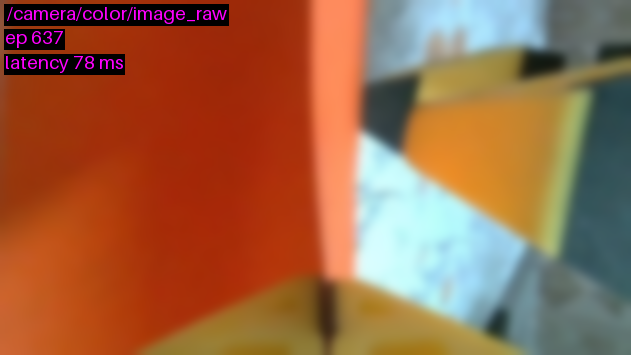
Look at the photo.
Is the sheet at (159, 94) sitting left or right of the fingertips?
left
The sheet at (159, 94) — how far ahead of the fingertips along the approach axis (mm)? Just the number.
52
